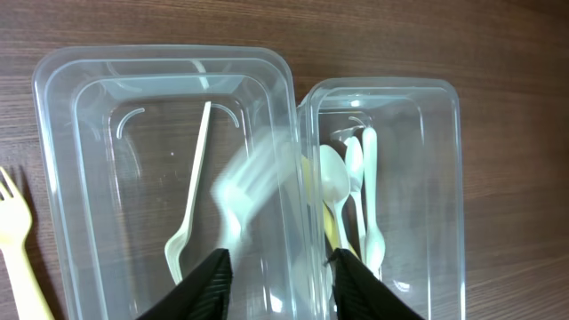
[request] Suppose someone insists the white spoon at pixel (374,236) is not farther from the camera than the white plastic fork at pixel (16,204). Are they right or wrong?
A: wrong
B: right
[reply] A
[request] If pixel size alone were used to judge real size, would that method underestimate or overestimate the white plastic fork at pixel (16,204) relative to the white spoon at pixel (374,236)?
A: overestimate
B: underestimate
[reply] A
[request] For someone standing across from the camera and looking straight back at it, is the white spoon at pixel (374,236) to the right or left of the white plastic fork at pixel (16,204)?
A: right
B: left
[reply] B
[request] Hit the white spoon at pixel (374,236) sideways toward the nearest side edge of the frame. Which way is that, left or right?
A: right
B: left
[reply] A
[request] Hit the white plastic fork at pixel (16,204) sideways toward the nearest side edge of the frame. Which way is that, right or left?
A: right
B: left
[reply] B
